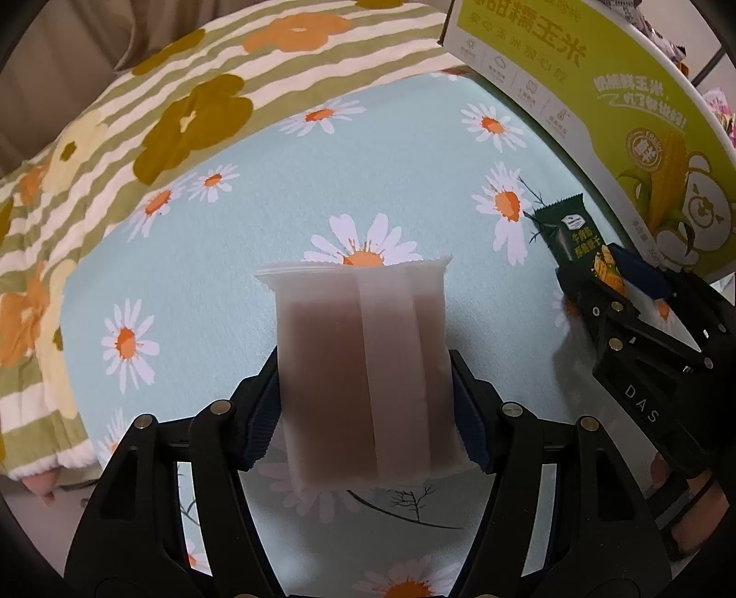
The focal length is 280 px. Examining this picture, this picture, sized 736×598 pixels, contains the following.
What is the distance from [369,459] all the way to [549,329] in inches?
4.51

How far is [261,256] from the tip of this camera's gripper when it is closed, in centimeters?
7.2

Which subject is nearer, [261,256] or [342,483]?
[342,483]

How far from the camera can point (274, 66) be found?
459 millimetres

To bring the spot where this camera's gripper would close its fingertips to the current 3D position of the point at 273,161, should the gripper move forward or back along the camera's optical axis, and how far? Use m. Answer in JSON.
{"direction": "forward", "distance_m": 0.025}

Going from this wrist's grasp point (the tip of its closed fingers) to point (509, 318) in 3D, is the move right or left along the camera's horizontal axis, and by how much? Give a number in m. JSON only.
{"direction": "right", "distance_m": 0.073}

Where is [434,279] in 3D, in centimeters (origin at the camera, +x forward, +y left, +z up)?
(10.3, -2.4, 0.1)

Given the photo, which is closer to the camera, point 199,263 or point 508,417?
point 508,417

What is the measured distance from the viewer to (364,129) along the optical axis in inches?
6.51

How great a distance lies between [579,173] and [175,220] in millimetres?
292

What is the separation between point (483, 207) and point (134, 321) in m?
0.212

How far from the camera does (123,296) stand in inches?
4.89

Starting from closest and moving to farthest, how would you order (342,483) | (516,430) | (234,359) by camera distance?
(516,430), (342,483), (234,359)

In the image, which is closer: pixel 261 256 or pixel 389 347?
pixel 389 347

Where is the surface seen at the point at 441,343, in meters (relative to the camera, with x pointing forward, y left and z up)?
(0.095, -0.026, -0.022)

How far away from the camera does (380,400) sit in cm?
8.8

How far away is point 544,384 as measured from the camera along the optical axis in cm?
12.1

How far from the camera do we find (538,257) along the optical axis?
0.469ft

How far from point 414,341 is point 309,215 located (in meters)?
0.087

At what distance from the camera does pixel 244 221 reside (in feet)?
0.463

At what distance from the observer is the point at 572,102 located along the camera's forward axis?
0.129m

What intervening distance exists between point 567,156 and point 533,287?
0.437 ft

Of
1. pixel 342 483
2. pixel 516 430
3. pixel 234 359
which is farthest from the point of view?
pixel 234 359

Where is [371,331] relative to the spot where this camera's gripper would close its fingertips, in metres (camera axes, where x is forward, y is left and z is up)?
(-0.036, -0.002, 0.018)

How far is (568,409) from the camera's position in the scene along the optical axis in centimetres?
11.7

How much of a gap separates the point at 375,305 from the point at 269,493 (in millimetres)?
104

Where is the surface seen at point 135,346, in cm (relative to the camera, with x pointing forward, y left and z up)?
(11.6, 13.0, -3.6)
